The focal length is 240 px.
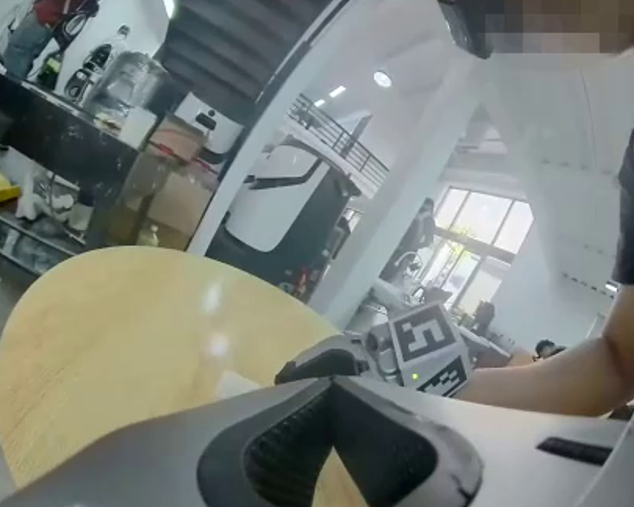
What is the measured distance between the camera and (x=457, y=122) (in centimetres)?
134.7

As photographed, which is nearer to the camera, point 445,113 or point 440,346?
point 440,346

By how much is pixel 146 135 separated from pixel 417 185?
1777mm

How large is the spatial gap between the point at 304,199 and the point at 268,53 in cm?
165.6

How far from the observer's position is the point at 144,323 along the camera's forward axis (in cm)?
26.0

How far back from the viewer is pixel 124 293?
27.5cm

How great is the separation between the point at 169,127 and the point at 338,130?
21.398ft

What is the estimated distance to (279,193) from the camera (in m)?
1.558

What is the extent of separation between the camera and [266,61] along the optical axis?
1984 millimetres

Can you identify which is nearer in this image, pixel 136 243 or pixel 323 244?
pixel 136 243

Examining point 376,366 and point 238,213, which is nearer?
point 376,366

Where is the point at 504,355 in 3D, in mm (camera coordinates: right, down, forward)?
(2757, 1534, 2753)

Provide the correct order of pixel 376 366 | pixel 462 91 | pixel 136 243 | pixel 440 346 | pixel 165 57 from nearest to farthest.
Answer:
pixel 440 346 → pixel 376 366 → pixel 136 243 → pixel 462 91 → pixel 165 57

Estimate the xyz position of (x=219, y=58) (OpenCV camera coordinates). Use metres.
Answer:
(-1.056, -2.060, 2.018)

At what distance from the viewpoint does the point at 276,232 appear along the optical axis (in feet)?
5.303

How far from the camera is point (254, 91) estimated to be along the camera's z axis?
91.14 inches

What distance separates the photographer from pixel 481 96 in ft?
4.437

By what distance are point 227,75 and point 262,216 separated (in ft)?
6.269

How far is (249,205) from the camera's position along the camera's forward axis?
1.565m

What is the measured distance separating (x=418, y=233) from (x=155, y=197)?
2.229 meters

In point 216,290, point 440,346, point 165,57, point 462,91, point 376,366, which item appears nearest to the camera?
point 440,346

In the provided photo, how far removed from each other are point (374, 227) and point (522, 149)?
6.435 feet

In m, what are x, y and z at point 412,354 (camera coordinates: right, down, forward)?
(0.086, 0.093, 0.196)
